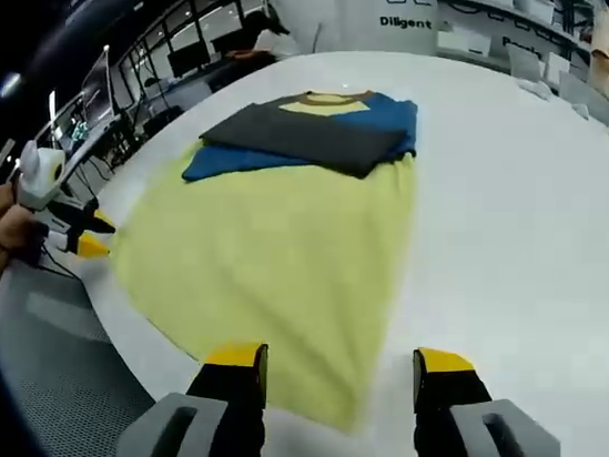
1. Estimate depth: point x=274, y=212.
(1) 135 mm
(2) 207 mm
2
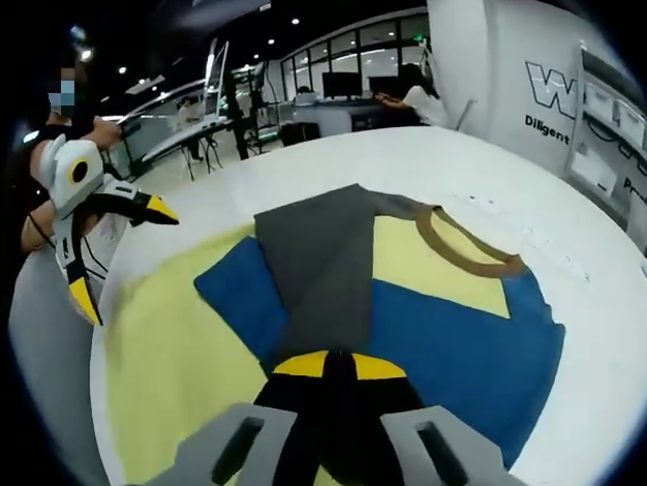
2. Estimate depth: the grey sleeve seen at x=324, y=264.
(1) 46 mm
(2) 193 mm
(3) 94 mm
2
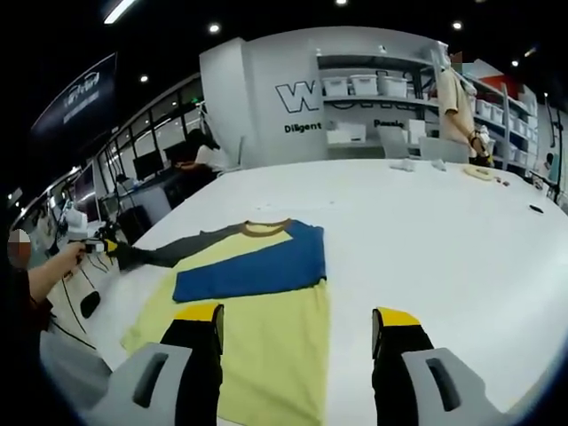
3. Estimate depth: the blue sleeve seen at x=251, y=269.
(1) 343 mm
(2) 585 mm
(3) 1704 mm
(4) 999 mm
1
